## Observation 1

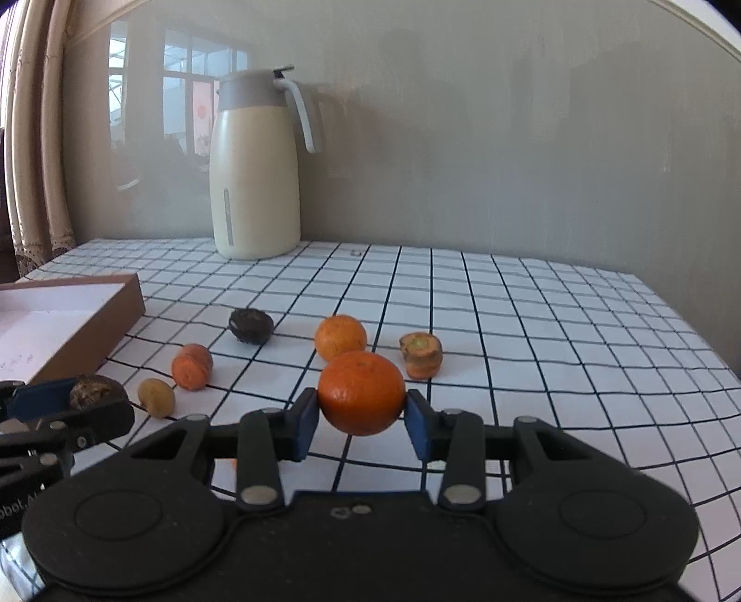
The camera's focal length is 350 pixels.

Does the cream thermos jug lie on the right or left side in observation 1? left
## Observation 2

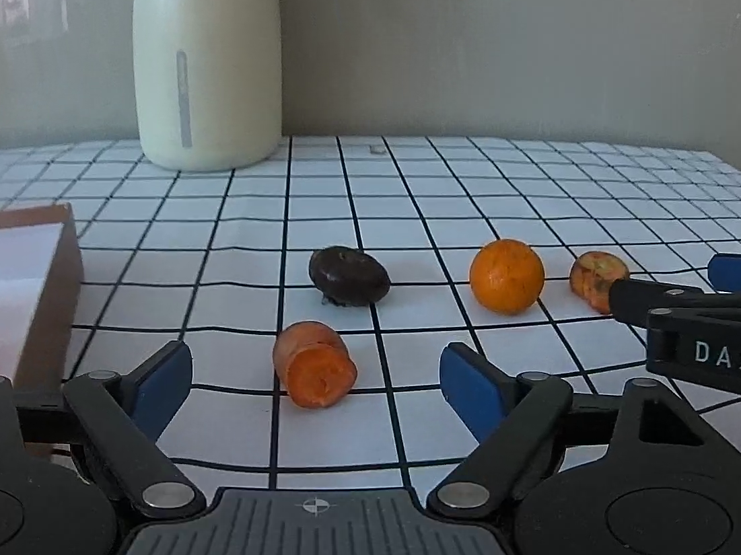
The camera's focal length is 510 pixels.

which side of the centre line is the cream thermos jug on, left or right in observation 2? left
